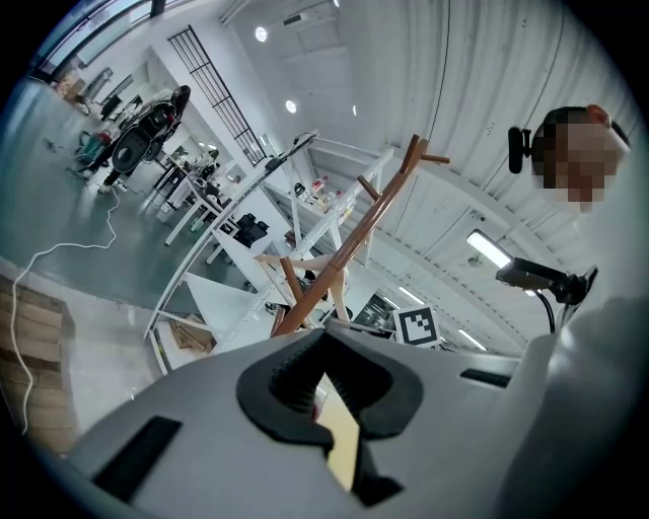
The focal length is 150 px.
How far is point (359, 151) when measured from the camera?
0.775 m

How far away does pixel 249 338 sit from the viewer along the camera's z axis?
2.721ft

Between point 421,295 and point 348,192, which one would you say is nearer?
point 348,192

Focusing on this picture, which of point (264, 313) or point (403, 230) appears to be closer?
point (264, 313)

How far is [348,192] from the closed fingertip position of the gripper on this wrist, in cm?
65.5

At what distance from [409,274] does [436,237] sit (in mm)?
1820

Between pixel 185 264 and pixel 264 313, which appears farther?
pixel 264 313

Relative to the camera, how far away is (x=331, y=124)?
5.752 ft

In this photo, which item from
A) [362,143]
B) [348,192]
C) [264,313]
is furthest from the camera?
[362,143]

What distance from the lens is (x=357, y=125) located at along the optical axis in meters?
1.492

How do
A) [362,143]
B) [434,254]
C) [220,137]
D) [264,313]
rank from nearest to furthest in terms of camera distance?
[264,313] → [362,143] → [434,254] → [220,137]

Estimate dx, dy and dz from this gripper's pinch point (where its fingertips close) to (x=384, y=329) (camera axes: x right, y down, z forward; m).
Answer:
(0.086, 0.058, 0.101)

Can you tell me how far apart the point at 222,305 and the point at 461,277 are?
360.3cm

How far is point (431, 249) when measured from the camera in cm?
245.8

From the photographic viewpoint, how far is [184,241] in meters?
1.990

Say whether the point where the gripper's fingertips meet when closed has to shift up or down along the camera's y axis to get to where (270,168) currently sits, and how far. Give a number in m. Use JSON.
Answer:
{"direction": "up", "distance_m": 0.589}

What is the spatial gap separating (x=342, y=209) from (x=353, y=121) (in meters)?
1.688

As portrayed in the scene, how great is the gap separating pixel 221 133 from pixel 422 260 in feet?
19.644

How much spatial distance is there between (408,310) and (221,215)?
0.992 m

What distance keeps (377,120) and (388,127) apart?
14.5 centimetres

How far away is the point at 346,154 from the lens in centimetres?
82.0

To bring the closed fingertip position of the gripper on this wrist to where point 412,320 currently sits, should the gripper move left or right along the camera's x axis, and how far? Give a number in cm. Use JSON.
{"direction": "right", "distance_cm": 12.3}

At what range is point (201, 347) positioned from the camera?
2.646ft

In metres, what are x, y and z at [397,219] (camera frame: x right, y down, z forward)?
(1.337, -0.685, 2.560)

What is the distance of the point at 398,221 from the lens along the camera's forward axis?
257.6 centimetres

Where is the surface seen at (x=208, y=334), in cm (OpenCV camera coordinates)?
(-82.0, 55.2, 87.9)

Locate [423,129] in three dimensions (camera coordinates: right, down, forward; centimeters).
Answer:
(95.9, -122.6, 104.4)
